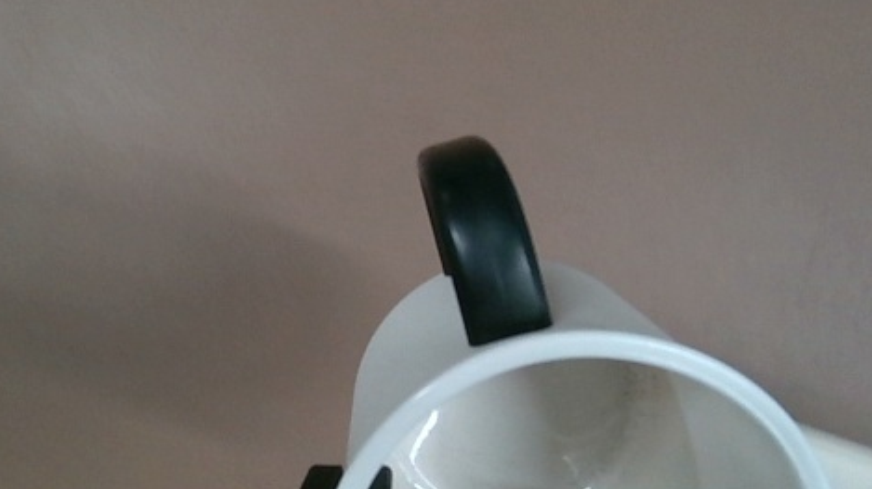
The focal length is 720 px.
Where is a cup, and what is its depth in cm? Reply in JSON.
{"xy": [554, 437], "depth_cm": 20.1}
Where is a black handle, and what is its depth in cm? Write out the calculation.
Location: (476, 214)
Edge pixels: (454, 140), (510, 334)
Span in the image = sqrt((510 - 454)**2 + (334 - 140)**2) = 202 px
Physical span ~ 3.8 cm
Distance from the camera = focal length * physical span / span in the image = 720 * 3.8 / 202 = 13.5 cm
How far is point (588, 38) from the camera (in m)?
0.382
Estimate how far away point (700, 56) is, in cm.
38.2
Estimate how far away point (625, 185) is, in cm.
38.5
